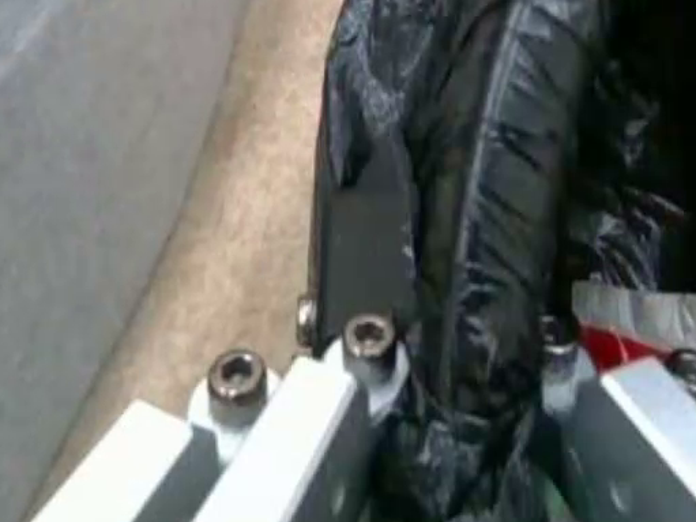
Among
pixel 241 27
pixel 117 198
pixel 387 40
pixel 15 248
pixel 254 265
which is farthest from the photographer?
pixel 241 27

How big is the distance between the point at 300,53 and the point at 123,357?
248 mm

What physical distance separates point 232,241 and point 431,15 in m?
0.374

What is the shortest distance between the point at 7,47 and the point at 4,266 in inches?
2.99

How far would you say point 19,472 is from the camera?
1.154 ft

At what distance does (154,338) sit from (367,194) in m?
0.353

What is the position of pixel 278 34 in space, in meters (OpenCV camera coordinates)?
(-0.062, -0.151, 0.580)

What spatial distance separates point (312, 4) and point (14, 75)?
1.120ft

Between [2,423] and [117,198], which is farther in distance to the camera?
[117,198]

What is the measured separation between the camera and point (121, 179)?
39.4cm

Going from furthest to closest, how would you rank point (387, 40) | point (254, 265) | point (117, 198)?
point (254, 265)
point (117, 198)
point (387, 40)

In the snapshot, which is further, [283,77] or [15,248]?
[283,77]

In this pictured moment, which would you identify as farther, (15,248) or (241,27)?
(241,27)

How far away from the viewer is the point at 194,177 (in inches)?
20.05

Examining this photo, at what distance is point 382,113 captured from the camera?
131 millimetres

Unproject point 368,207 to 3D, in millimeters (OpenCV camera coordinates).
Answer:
(4, -7, 120)

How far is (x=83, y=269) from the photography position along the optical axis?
14.70 inches

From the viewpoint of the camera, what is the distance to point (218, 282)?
47.1 cm

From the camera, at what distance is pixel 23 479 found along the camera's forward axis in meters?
0.357

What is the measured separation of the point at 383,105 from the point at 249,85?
0.444 m

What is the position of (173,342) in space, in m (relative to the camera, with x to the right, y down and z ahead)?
(-0.115, 0.040, 0.446)

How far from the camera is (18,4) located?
0.305 m

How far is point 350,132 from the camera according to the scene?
0.440 feet
